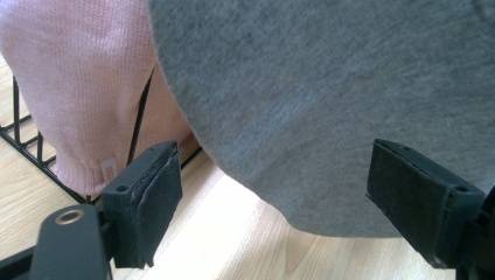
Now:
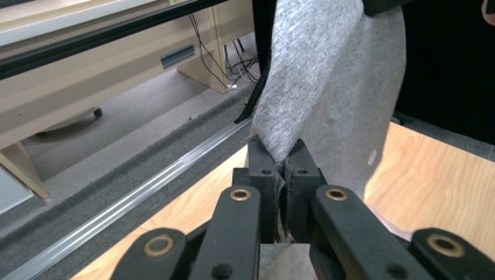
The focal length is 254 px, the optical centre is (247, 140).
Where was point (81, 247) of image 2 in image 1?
out of view
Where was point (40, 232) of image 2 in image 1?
out of view
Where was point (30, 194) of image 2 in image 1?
out of view
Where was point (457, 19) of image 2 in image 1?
out of view
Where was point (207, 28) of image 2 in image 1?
out of view
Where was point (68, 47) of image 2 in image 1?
out of view
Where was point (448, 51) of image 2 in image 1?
out of view
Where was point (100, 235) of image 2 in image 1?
out of view
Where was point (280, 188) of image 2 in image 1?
on the gripper
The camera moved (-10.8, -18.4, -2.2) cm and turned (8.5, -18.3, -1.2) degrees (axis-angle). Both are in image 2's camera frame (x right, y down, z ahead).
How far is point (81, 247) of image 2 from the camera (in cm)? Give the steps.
Same point in image 1: out of view, so can't triangulate
Estimated depth ~ 101.5 cm
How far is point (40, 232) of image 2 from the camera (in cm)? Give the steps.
Same point in image 1: out of view, so can't triangulate
Estimated depth ~ 107.1 cm
